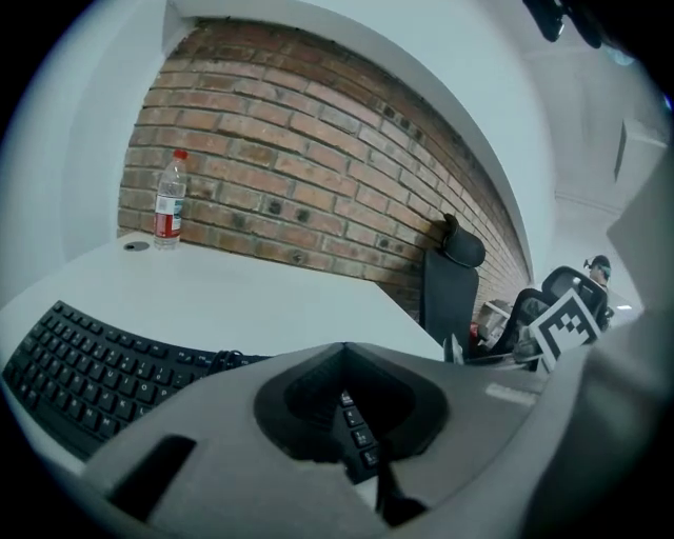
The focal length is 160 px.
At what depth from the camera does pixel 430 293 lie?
17.83 inches

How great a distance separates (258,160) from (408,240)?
547 millimetres

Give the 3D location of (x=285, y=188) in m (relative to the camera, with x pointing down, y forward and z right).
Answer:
(-0.207, 0.376, -0.141)

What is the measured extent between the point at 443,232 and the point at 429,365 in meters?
0.73

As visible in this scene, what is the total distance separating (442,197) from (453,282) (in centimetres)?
35.0

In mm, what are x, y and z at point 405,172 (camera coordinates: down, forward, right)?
(-327, 466, 222)

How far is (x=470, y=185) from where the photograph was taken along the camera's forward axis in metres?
0.59

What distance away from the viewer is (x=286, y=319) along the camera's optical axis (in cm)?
24.4

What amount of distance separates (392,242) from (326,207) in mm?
266

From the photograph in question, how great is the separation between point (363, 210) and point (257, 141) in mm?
350

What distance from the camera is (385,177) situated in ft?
1.48

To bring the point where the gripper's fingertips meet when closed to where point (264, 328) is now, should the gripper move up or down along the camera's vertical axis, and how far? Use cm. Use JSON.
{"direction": "down", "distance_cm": 3.3}

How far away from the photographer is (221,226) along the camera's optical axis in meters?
0.35

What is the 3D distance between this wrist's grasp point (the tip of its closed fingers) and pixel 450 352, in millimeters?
145

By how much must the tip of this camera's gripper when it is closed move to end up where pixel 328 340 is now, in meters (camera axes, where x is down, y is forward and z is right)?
(0.058, 0.122, -0.027)

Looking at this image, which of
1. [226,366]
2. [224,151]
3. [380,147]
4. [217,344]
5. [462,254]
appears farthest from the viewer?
[462,254]

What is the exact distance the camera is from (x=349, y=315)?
0.32 meters

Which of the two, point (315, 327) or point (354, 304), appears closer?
point (315, 327)

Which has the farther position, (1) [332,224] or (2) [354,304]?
(1) [332,224]

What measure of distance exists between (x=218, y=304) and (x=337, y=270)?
1.186 feet

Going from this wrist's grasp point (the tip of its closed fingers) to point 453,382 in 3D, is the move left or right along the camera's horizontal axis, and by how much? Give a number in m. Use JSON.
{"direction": "right", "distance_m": 0.039}

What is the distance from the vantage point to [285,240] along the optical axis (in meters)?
0.43

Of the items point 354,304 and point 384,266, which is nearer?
point 354,304

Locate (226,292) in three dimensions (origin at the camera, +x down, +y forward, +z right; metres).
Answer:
(0.041, 0.243, -0.199)

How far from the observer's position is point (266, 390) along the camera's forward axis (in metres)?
0.05

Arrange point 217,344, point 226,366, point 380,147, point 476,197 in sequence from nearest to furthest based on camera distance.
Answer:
1. point 226,366
2. point 217,344
3. point 380,147
4. point 476,197

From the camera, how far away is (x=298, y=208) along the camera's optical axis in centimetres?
40.6
